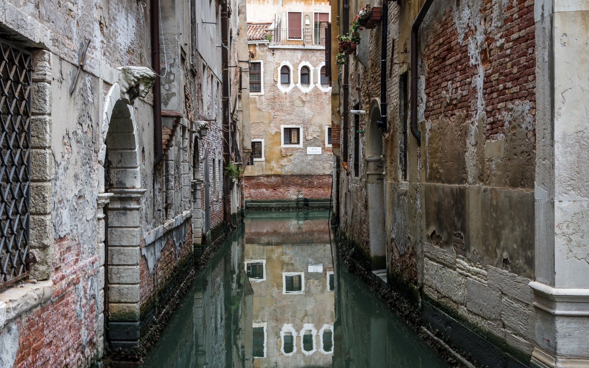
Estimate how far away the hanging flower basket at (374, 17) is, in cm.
935.9
